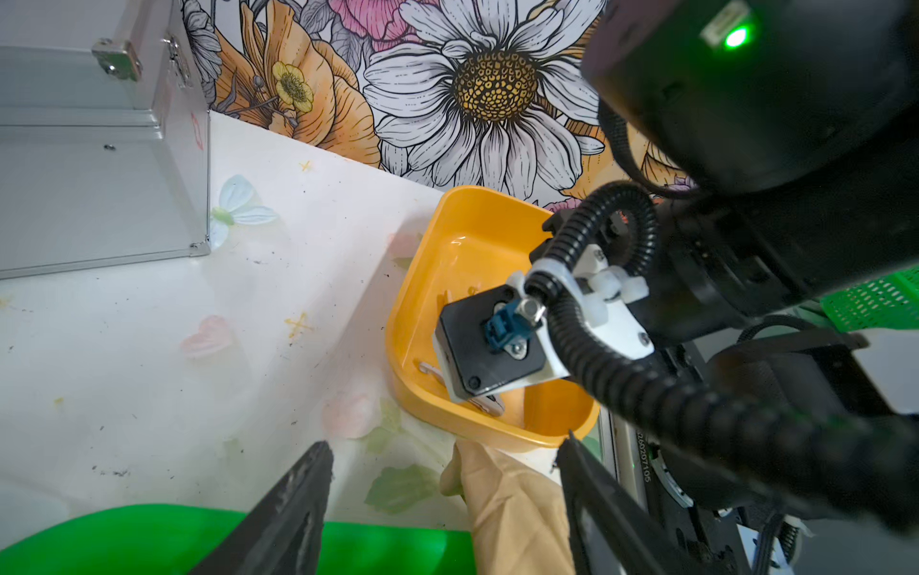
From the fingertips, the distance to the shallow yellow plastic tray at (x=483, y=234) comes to 12.7 inches.
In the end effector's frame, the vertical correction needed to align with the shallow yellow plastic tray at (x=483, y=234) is 1.8 inches down.
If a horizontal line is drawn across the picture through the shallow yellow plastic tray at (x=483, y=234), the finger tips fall below it.
